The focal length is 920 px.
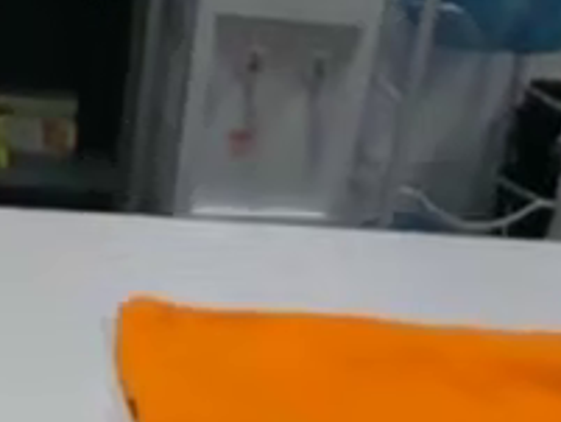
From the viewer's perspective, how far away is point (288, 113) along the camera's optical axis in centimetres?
150.5

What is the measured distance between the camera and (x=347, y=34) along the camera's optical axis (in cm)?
147.0

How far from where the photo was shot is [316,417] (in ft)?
1.312

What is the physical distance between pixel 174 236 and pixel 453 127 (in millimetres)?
1503

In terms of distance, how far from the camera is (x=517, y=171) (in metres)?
1.949

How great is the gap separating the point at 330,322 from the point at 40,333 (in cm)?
14.7

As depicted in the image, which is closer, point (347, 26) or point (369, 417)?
point (369, 417)

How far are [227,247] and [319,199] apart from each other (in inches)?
40.48

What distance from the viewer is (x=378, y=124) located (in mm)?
1863

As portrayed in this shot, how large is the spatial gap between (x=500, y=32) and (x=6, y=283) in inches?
47.32

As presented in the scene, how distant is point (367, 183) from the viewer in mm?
1853

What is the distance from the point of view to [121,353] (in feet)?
1.361

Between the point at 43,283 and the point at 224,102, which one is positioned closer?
the point at 43,283

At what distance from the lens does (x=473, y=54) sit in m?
1.947

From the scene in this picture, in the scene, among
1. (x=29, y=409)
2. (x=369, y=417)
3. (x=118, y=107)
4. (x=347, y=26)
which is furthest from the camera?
(x=118, y=107)

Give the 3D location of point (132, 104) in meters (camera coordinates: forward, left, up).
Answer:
(1.485, 0.242, 0.169)

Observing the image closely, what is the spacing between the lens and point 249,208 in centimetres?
155.1

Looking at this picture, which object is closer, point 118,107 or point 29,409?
point 29,409

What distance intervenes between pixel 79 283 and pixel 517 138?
157.8 centimetres

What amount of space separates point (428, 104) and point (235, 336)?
5.128 ft

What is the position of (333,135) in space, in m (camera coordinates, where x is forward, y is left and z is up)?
(1.541, -0.082, 0.121)

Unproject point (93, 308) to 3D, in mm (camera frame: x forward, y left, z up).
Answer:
(461, 96, -50)

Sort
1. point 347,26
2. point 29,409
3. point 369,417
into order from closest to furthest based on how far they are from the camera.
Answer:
point 29,409 < point 369,417 < point 347,26
